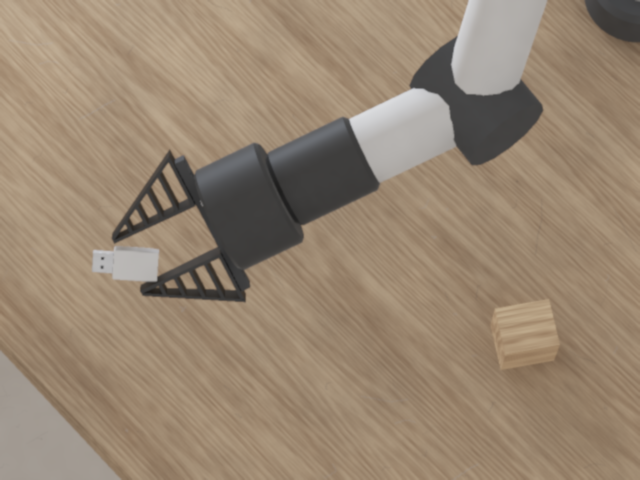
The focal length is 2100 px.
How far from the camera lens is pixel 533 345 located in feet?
4.218

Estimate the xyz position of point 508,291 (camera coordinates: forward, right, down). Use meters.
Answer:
(1.332, 0.120, 0.033)

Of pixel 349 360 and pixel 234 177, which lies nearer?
pixel 234 177

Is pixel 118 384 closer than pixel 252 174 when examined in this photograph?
No

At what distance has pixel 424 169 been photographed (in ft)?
4.467

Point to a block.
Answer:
(524, 334)

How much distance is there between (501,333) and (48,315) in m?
0.285

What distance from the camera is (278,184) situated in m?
1.178

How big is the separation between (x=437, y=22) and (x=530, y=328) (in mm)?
233

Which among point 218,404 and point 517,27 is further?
point 218,404

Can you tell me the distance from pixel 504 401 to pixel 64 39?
0.378m

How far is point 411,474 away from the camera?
128.9 cm

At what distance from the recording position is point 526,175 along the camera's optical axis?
4.464 feet

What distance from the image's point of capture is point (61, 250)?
1339 mm

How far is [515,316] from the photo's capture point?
1.292 m

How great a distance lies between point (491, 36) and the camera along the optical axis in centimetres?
113.5

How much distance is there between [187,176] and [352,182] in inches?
3.71

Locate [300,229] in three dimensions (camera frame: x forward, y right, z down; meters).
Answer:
(1.205, -0.011, -0.006)
